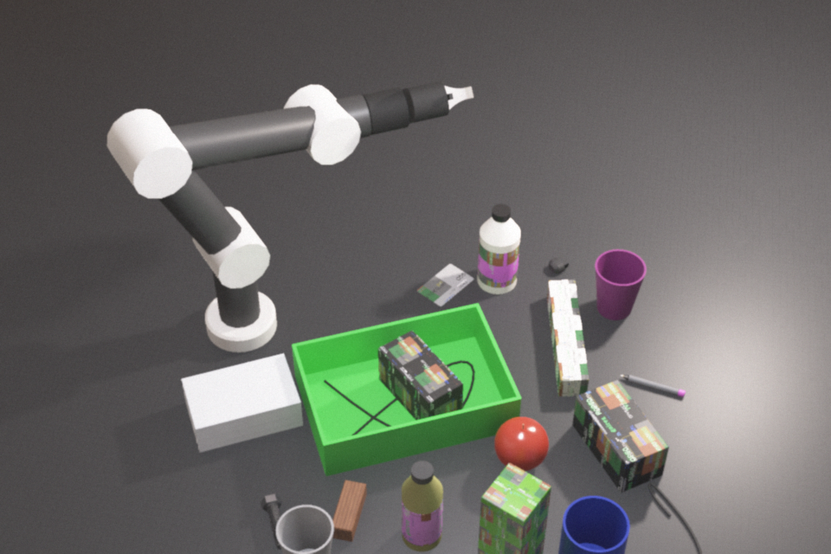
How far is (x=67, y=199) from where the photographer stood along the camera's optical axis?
7.790ft

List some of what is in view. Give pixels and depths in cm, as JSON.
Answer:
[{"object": "card", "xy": [445, 285], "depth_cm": 222.7}, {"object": "pen", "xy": [654, 385], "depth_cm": 206.6}]

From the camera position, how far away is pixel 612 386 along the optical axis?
198.6 centimetres

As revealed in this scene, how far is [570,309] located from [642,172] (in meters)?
0.413

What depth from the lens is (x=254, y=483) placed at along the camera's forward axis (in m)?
1.948

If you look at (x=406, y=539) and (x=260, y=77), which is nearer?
(x=406, y=539)

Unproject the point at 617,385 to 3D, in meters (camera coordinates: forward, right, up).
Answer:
(1.987, 0.301, -0.162)

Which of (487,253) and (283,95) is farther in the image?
(283,95)

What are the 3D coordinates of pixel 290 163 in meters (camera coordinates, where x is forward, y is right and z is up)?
(2.443, -0.229, 0.209)

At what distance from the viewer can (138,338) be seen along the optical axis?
2144mm

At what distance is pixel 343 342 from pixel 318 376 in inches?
2.84

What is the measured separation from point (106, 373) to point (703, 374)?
937 millimetres

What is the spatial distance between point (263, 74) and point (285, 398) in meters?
0.874

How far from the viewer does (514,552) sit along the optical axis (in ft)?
5.591

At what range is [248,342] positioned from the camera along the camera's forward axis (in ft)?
6.911

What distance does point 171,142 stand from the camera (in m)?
1.791

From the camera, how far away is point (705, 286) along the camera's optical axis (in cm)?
222.6

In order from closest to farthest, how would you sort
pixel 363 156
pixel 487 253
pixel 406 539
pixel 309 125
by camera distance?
pixel 406 539 < pixel 309 125 < pixel 487 253 < pixel 363 156
